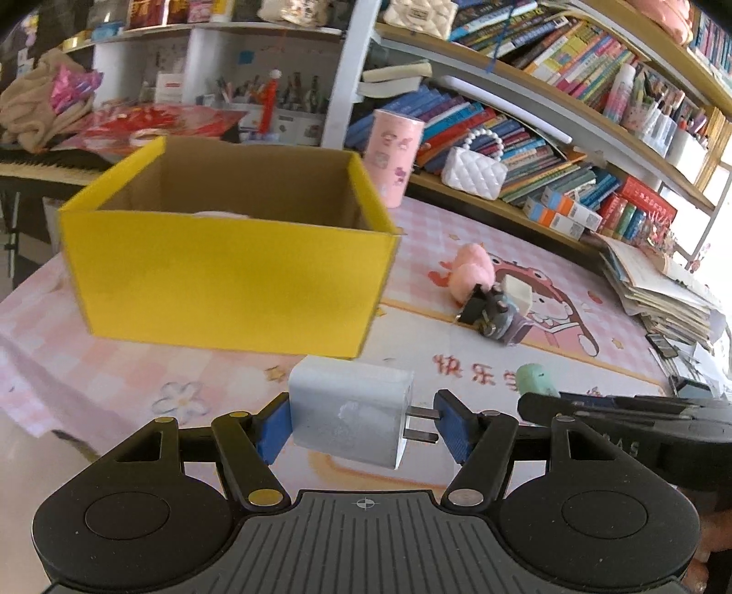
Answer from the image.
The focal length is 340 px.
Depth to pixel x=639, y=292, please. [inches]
Somewhere near 19.3 inches.
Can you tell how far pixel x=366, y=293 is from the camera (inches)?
Estimated at 9.5 inches.
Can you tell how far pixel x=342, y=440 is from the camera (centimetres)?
About 12.5 centimetres from the camera.
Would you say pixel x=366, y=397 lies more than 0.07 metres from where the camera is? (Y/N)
Y
